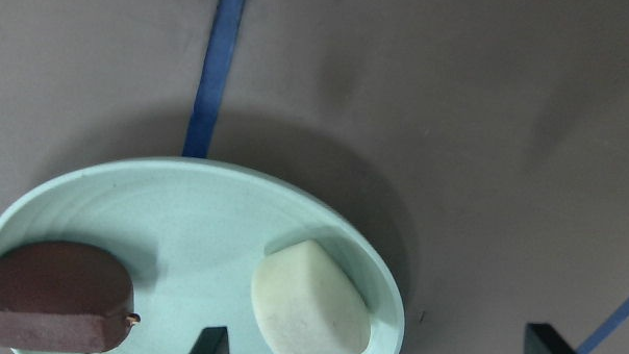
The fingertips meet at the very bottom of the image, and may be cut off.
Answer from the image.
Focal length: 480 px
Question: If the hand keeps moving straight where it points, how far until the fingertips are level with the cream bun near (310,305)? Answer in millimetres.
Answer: 51

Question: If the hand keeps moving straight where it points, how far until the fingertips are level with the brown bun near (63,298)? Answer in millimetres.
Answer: 43

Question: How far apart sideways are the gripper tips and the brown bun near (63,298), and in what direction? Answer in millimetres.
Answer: left: 128

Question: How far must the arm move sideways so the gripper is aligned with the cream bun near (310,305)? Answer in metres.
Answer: left: 0.024

